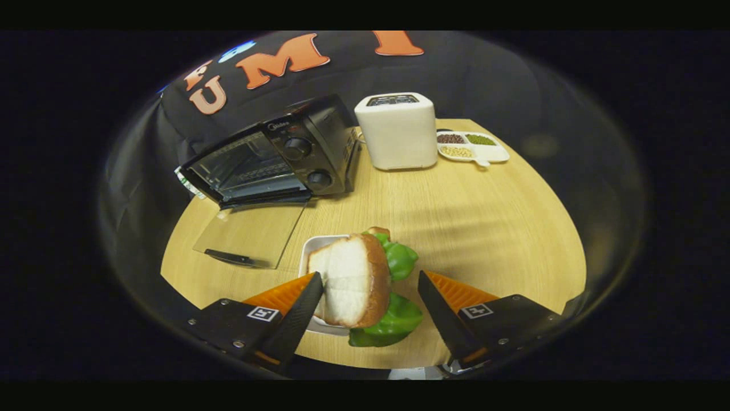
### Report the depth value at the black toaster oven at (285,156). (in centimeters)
Roughly 21.7 centimeters from the viewpoint.

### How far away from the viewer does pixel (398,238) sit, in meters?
Around 0.244 meters.

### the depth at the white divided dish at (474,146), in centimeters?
About 32.3 centimeters from the camera.

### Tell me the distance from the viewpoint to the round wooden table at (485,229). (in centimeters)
The round wooden table at (485,229) sits about 22.6 centimeters away.

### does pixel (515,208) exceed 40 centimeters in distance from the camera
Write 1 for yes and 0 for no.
0

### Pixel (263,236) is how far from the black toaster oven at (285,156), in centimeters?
Around 17.1 centimeters, point to point.

